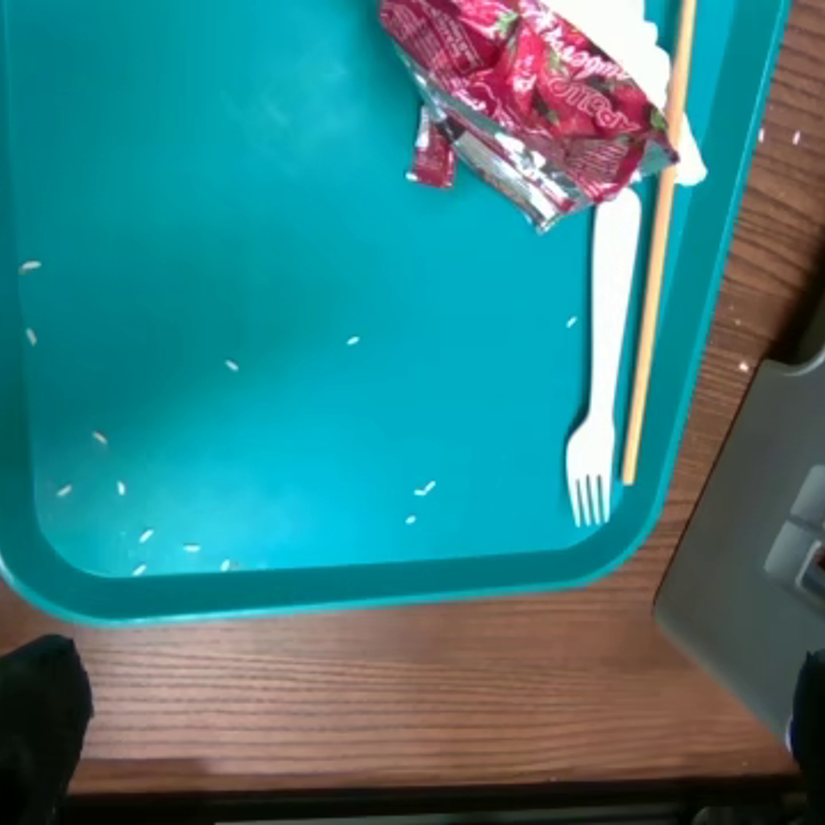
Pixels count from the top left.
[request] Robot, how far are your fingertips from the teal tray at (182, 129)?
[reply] Looks like 23 cm.
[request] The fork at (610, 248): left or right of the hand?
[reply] Right for the fork at (610, 248).
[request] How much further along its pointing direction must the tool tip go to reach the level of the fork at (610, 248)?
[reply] Still 25 cm.
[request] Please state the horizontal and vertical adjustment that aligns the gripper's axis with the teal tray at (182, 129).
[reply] Go 9 cm to the left and 5 cm up.
